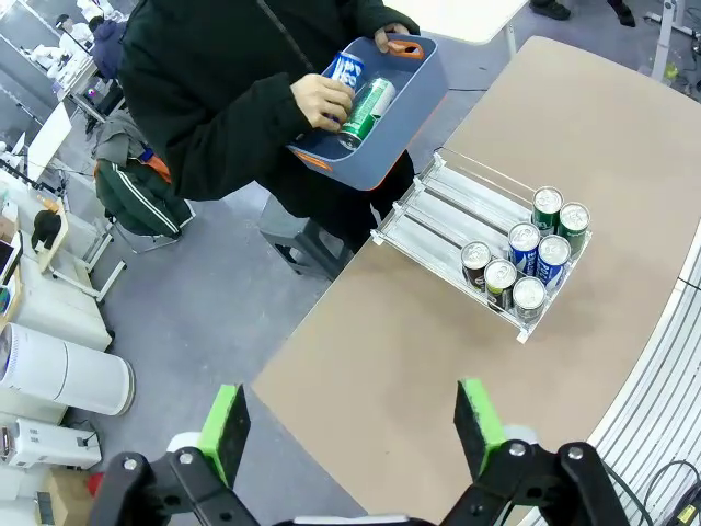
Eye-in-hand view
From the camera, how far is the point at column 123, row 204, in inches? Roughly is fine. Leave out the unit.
77
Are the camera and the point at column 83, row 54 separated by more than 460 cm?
no
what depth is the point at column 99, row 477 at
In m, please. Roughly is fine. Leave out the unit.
1.92
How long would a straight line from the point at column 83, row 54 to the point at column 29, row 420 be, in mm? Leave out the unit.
3395
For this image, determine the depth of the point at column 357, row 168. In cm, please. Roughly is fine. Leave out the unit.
57
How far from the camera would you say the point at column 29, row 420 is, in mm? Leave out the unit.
1635
